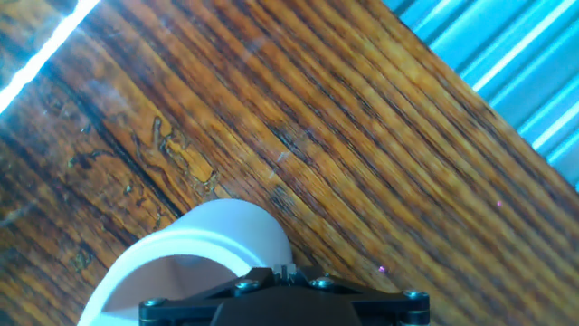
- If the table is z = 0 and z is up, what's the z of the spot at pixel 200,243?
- Its height is 0.142m.
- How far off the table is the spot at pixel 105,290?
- It's 0.153m up.
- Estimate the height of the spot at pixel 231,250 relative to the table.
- It's 0.140m up.
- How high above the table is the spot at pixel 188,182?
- Its height is 0.000m.
